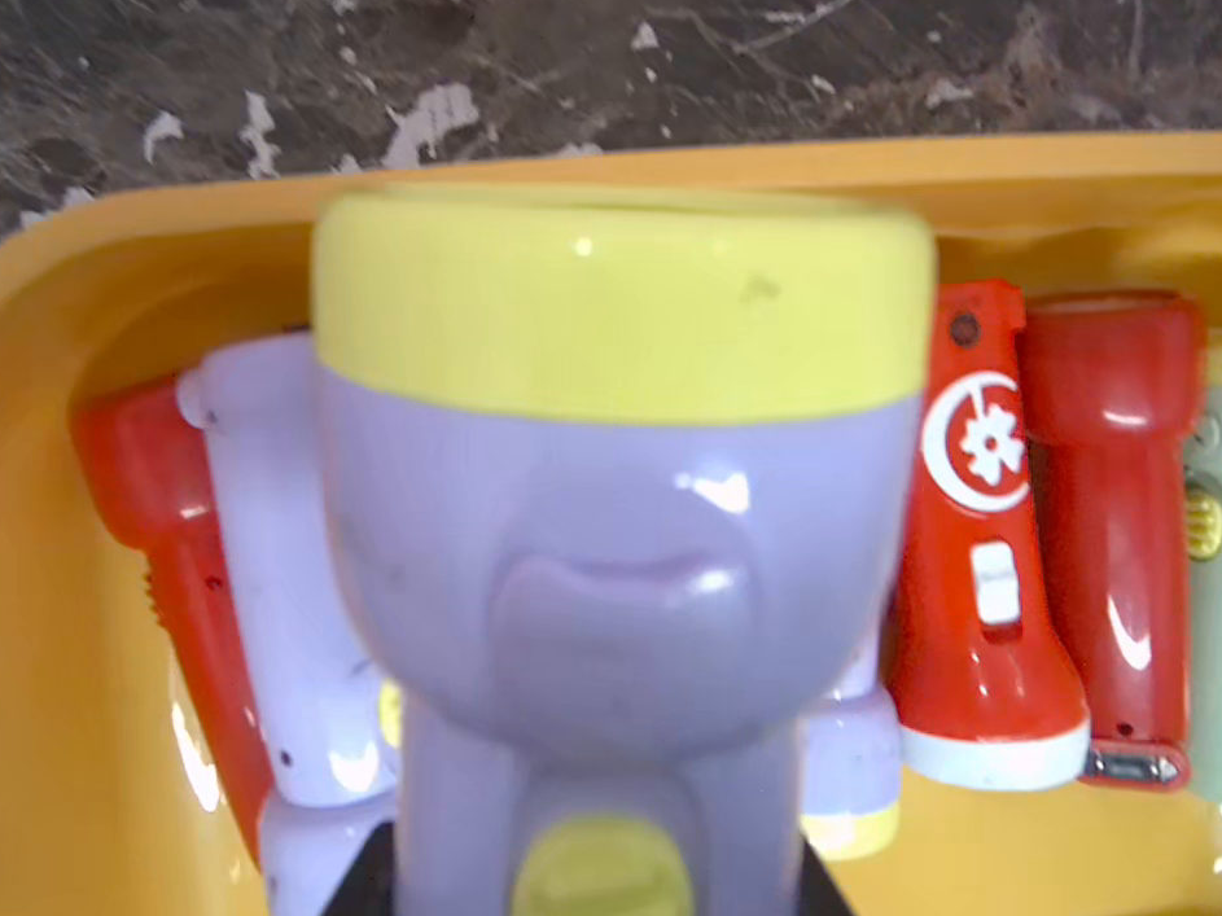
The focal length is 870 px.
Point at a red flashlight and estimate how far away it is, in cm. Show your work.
Position in the image: (1109, 353)
Endpoints: (1111, 293), (1111, 784)
Apparent size = 784 - 293 = 491 px
True size ~ 11.7 cm
Distance = focal length * true size / apparent size = 870 * 11.7 / 491 = 20.7 cm
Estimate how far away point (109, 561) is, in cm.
21.7
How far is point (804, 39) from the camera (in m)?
0.24
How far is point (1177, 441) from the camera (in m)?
0.22
